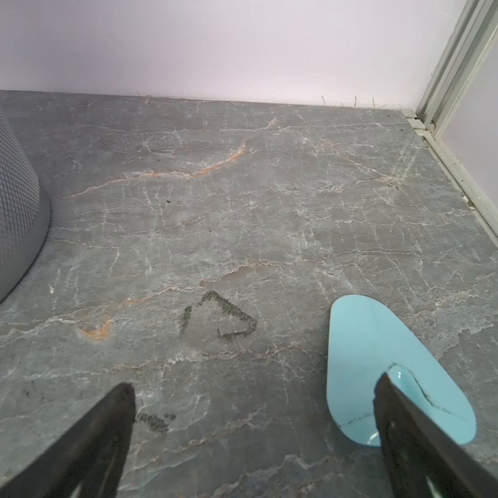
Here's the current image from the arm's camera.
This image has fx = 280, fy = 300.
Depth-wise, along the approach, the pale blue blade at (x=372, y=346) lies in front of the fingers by 5.6 cm.
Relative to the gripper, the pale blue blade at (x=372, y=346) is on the right.
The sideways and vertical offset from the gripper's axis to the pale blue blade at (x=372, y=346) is 7.0 cm to the right and 3.6 cm down.
